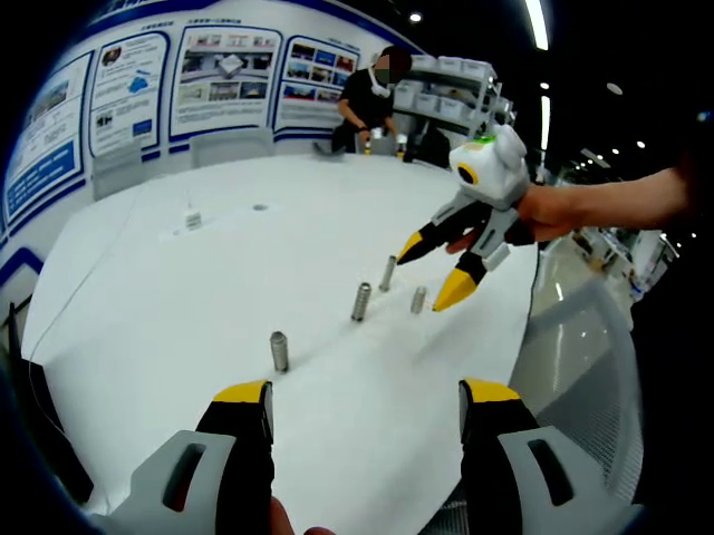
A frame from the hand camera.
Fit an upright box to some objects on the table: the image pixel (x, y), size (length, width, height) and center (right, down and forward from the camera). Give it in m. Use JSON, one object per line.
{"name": "silver metal bolt", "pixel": [278, 340], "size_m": [0.015, 0.011, 0.058], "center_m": [-0.074, 0.085, 0.207]}
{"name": "silver metal bolt", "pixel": [364, 292], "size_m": [0.015, 0.007, 0.057], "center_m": [0.004, 0.047, 0.284]}

